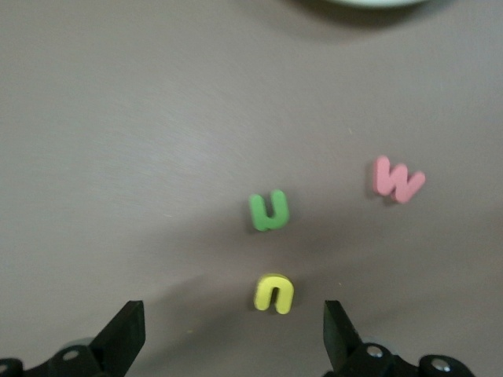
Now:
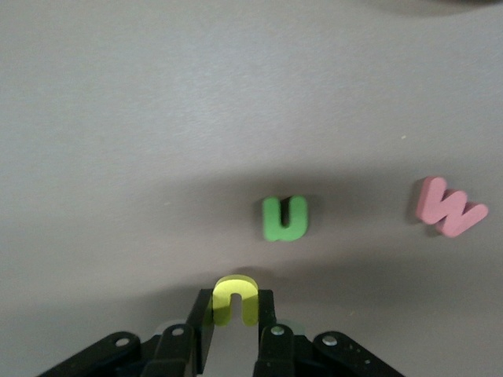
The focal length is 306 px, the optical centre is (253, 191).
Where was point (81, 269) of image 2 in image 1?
[98, 288]
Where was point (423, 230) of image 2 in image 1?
[381, 202]
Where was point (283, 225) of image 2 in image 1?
[269, 215]
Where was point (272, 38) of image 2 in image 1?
[235, 70]
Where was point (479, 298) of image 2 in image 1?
[437, 250]
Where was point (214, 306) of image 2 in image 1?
moved
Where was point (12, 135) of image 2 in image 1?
[26, 178]
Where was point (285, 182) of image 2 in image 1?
[265, 181]
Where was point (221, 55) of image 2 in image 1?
[197, 88]
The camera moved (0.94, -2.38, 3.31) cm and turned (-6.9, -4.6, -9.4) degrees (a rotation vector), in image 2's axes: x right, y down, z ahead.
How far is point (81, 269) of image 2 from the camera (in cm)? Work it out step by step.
Match in image 1: (98, 288)
Lens distortion: small
Without the rotation = (98, 288) rotated by (6.9, 4.6, 9.4) degrees = (121, 223)
Shift in y = 223 - 269 = -46 px
Pixels from centre = 223 - 191 = 32 px
Depth = (focal length × move down - pixels from centre × move ahead) / shift = (306 × (-2.38) - 32 × 3.31) / (-46) = (-728.28 - 105.92) / (-46) = -834.2 / (-46) = 18.1 cm
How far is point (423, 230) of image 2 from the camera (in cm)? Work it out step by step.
Match in image 1: (381, 202)
Lens distortion: small
Without the rotation = (381, 202) rotated by (6.9, 4.6, 9.4) degrees = (410, 189)
Shift in y = 189 - 230 = -41 px
Pixels from centre = 189 - 191 = -2 px
Depth = (focal length × move down - pixels from centre × move ahead) / shift = (306 × (-2.38) - (-2) × 3.31) / (-41) = (-728.28 - (-6.62)) / (-41) = -721.66 / (-41) = 17.6 cm
